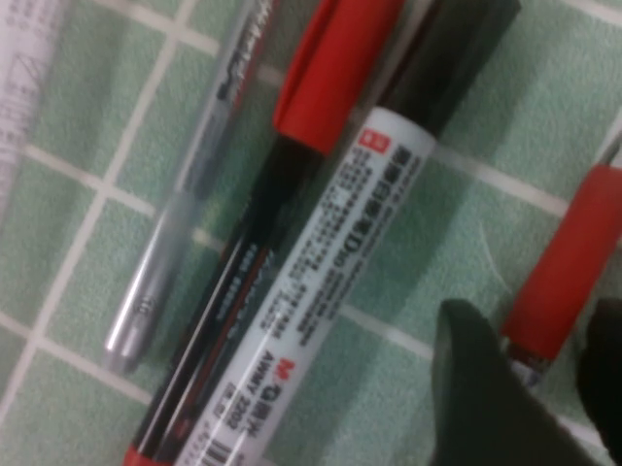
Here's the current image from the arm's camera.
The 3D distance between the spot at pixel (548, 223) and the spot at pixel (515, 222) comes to 0.7 cm.
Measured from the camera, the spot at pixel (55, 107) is 14.7 cm away.
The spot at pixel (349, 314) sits 13.7 cm from the camera.
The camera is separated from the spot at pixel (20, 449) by 15.1 cm.
